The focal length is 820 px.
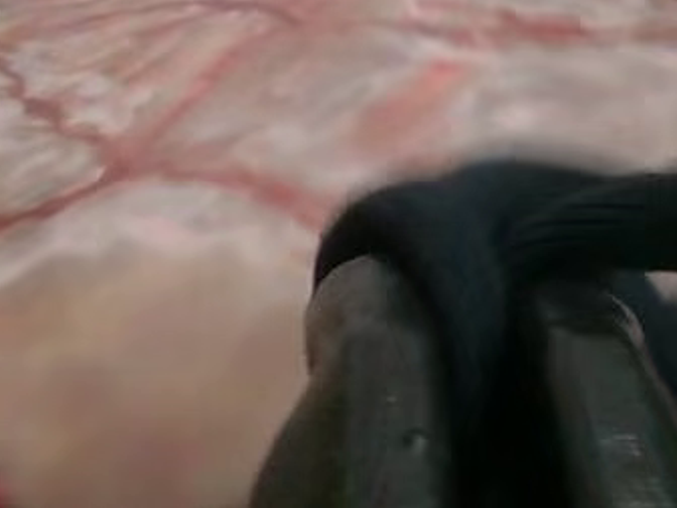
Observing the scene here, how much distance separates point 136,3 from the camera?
0.55 m

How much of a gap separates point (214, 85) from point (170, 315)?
175 mm

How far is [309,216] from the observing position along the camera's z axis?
12.74 inches

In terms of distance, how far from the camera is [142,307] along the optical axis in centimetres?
29.9

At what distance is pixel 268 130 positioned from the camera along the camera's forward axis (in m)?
0.38

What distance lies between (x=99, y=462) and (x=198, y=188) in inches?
5.44

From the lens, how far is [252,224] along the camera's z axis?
0.33 m

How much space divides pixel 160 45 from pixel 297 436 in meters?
0.45

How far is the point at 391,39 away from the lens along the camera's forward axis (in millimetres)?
440

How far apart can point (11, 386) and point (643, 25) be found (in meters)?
0.33

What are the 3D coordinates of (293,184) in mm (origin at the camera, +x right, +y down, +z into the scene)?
(-19, -29, 344)

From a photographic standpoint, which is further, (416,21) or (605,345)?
(416,21)

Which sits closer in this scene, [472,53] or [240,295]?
[240,295]

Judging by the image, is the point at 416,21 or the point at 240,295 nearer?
the point at 240,295

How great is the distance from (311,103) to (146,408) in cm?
18.6

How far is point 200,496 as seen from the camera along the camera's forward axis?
232mm

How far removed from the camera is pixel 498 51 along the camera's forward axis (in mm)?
409

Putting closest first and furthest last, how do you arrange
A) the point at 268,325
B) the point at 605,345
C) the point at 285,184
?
1. the point at 605,345
2. the point at 268,325
3. the point at 285,184

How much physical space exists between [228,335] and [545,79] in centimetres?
19.9

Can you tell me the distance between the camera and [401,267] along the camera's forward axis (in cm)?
8.1

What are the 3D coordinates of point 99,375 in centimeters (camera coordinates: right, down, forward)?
(-7.7, 3.9, 27.5)

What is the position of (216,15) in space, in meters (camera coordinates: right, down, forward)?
(-0.076, -0.149, 0.511)

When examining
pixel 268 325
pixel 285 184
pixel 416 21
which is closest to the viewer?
pixel 268 325
